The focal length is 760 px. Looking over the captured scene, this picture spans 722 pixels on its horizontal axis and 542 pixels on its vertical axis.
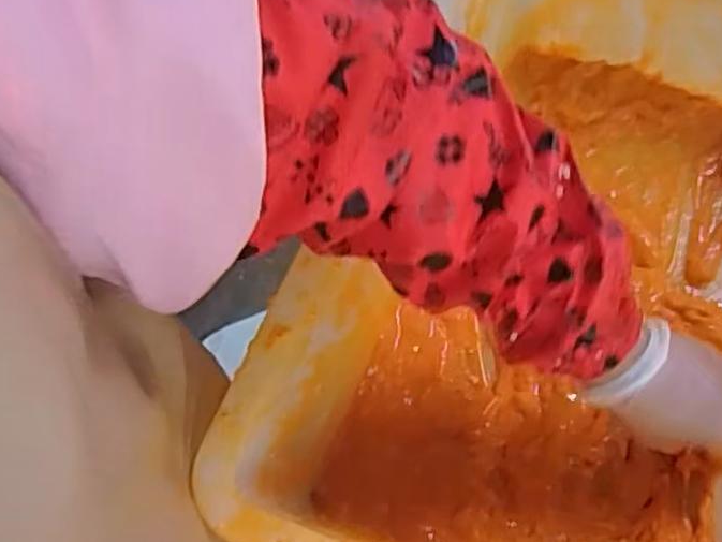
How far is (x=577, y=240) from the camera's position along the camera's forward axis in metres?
0.370

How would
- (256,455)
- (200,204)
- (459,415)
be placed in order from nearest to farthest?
(200,204) < (256,455) < (459,415)

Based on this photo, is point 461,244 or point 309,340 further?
point 309,340

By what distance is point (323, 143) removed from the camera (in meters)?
0.307

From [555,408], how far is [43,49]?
1.325 feet

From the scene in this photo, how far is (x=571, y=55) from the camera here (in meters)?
0.653

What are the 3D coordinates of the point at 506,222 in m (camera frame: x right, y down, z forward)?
(0.068, -0.021, 0.349)

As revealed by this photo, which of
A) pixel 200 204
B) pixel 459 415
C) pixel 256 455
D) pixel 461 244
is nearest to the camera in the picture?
pixel 200 204

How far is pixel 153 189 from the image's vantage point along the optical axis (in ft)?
0.842

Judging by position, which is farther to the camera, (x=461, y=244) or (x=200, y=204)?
(x=461, y=244)

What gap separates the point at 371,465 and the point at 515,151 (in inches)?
9.85

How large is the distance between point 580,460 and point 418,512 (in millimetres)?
120

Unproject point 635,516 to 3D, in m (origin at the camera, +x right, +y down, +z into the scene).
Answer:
(0.190, 0.169, 0.483)

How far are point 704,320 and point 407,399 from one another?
230mm

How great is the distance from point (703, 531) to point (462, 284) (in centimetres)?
27.0

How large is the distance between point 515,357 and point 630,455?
16.1 cm

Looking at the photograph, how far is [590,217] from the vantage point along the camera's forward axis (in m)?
0.370

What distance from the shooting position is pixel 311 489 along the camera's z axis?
491 millimetres

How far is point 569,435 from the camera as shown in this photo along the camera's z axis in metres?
0.511

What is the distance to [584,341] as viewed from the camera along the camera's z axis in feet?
1.300

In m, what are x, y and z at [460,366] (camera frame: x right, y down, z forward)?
(0.075, 0.071, 0.550)

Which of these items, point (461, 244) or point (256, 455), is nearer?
point (461, 244)

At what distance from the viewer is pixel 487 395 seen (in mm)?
538
